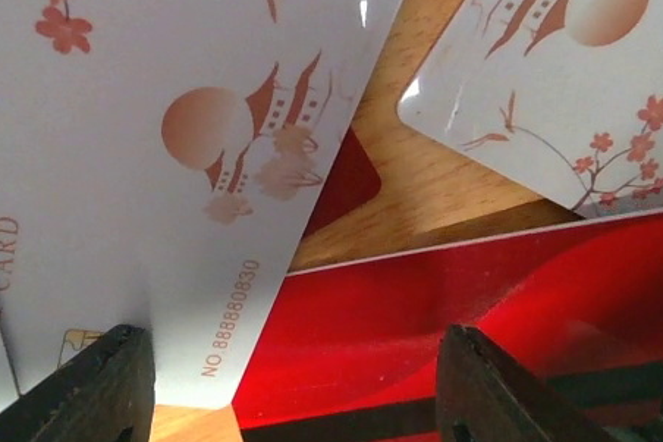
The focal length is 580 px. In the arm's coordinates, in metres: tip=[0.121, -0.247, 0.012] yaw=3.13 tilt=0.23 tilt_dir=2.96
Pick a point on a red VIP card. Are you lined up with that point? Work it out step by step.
Red VIP card: pixel (578, 300)
Going straight down, the gripper lands at: (287, 328)
Error right in the picture ≈ 0.053 m
Error up in the picture ≈ 0.002 m
Picture right, in the arm's axes = (cos(yaw), sin(yaw)) = (cos(3.13), sin(3.13)) = (-1.000, 0.012)
Picture up, in the arm's axes = (-sin(yaw), cos(yaw)) = (-0.012, -1.000)
Move = error right * picture right + error up * picture up = 0.053 * (-1.000, 0.012) + 0.002 * (-0.012, -1.000) = (-0.053, -0.001) m
Target = tip + move = (0.121, -0.247) + (-0.053, -0.001) = (0.068, -0.248) m
Length of the move = sqrt((-0.053)^2 + (-0.001)^2) = 0.053 m
Lined up (within 0.02 m)? 0.053 >= 0.02, so no
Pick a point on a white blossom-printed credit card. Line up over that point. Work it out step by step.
White blossom-printed credit card: pixel (154, 46)
Going straight down, the gripper lands at: (287, 328)
Error right in the picture ≈ -0.018 m
Error up in the picture ≈ 0.053 m
Picture right, in the arm's axes = (cos(yaw), sin(yaw)) = (cos(3.13), sin(3.13)) = (-1.000, 0.012)
Picture up, in the arm's axes = (-sin(yaw), cos(yaw)) = (-0.012, -1.000)
Move = error right * picture right + error up * picture up = -0.018 * (-1.000, 0.012) + 0.053 * (-0.012, -1.000) = (0.017, -0.053) m
Target = tip + move = (0.121, -0.247) + (0.017, -0.053) = (0.138, -0.300) m
Length of the move = sqrt(0.017^2 + (-0.053)^2) = 0.056 m
Lined up before the move (within 0.02 m)? 0.056 >= 0.02, so no
